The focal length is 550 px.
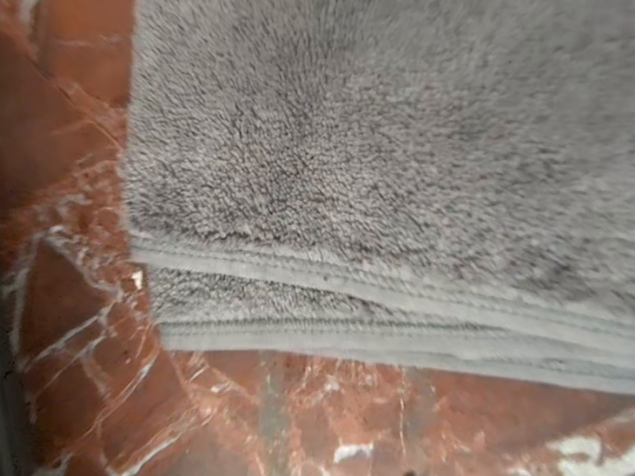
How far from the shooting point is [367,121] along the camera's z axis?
0.590ft

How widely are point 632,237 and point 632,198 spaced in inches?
0.40

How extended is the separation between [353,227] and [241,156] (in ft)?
0.140

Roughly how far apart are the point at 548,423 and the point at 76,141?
0.198m

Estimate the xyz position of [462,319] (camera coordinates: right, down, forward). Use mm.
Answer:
(42, 23, 188)

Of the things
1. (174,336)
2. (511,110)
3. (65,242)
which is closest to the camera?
(511,110)

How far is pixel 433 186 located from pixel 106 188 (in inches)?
4.94

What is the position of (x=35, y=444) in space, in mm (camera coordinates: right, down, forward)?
(-118, 80, 221)

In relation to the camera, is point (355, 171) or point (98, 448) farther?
point (98, 448)

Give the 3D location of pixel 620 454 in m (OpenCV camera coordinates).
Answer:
(0.094, 0.064, 0.208)

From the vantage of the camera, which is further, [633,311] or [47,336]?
[47,336]

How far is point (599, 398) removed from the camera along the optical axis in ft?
0.681

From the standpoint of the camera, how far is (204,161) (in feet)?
0.606

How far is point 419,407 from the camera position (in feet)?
0.693

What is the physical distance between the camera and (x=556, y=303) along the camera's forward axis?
0.589ft

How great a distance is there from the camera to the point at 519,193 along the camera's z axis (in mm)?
176

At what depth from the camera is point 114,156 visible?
0.703 feet

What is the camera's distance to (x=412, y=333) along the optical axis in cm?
19.1

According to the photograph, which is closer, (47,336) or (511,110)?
(511,110)

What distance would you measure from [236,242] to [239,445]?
0.255ft

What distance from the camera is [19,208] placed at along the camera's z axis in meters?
0.218

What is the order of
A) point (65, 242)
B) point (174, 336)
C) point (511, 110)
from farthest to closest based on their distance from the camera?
point (65, 242)
point (174, 336)
point (511, 110)

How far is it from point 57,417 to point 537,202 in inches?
7.57
